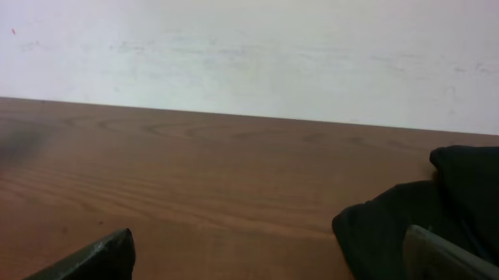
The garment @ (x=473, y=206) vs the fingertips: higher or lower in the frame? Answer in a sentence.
The garment @ (x=473, y=206) is higher in the frame.
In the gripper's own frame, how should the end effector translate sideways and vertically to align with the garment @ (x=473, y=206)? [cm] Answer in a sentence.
It's 24.9 centimetres right and 12.7 centimetres down in the gripper's frame.
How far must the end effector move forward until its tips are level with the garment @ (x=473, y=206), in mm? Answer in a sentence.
The forward distance from the fingertips along the gripper's pointing direction to the garment @ (x=473, y=206) is 199 millimetres.
